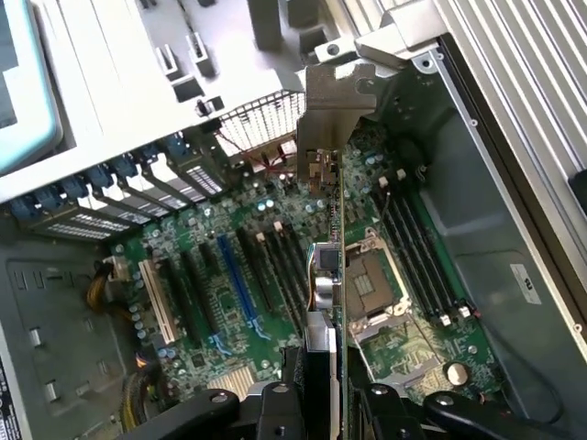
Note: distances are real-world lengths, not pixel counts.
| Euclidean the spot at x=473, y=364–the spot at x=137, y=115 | 0.451 m |
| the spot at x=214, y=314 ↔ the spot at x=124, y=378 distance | 0.097 m |
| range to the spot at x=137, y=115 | 0.419 m |
